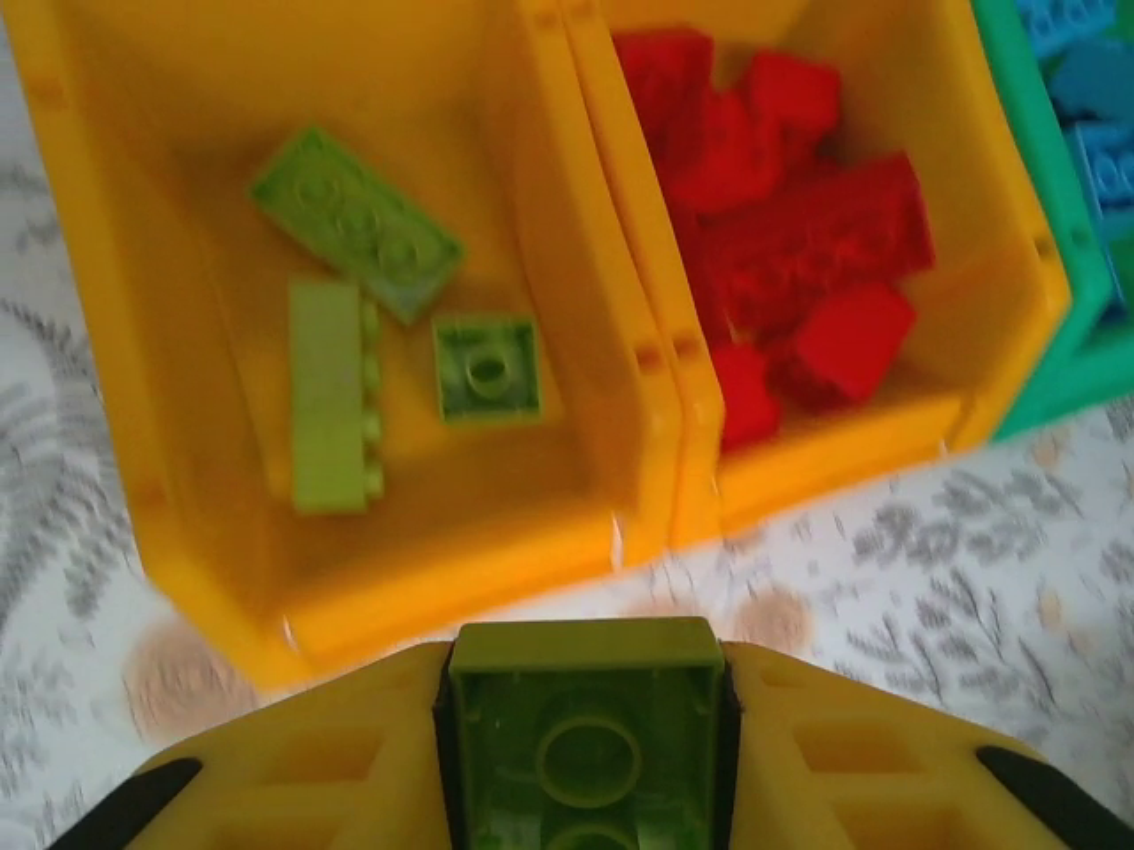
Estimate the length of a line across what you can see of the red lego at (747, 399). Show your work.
True size ~ 3.1 cm
Edge pixels: (741, 344), (752, 443)
Size in pixels = sqrt((752 - 741)**2 + (443 - 344)**2) = 100 px
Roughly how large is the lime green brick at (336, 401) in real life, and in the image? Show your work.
True size ~ 6.5 cm
Edge pixels: (334, 281), (338, 510)
Size in pixels = sqrt((338 - 334)**2 + (510 - 281)**2) = 229 px
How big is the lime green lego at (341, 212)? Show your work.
True size ~ 6.6 cm
Edge pixels: (276, 158), (440, 293)
Size in pixels = sqrt((440 - 276)**2 + (293 - 158)**2) = 212 px
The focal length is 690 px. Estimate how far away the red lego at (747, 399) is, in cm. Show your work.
Distance from the camera = focal length * true size / size in pixels = 690 * 3.1 / 100 = 21.4 cm
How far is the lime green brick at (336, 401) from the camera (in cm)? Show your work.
Distance from the camera = focal length * true size / size in pixels = 690 * 6.5 / 229 = 19.6 cm
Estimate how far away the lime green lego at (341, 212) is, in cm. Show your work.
Distance from the camera = focal length * true size / size in pixels = 690 * 6.6 / 212 = 21.5 cm
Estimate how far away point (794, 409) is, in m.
0.236
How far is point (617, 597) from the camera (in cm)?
23.7
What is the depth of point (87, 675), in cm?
20.3
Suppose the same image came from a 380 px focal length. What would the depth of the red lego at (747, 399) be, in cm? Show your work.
Distance from the camera = focal length * true size / size in pixels = 380 * 3.1 / 100 = 11.8 cm
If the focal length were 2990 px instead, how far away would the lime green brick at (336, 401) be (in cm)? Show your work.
Distance from the camera = focal length * true size / size in pixels = 2990 * 6.5 / 229 = 84.9 cm
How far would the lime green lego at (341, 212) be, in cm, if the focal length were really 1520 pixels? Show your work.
Distance from the camera = focal length * true size / size in pixels = 1520 * 6.6 / 212 = 47.3 cm
